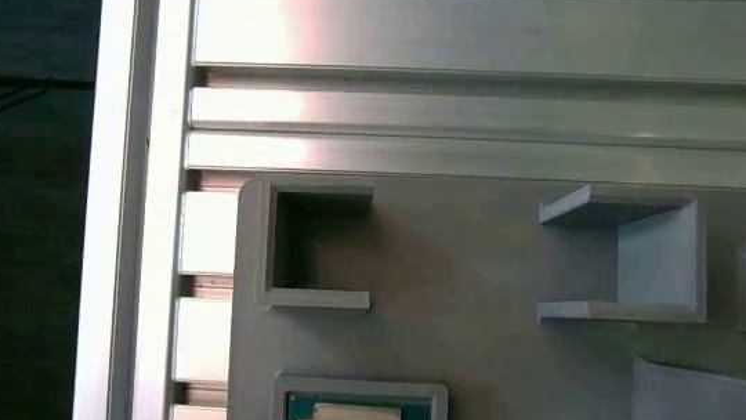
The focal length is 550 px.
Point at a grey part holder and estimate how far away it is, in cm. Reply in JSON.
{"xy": [661, 228], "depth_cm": 16.5}
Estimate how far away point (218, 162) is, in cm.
20.6
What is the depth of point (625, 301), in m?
0.18
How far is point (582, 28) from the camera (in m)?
0.20
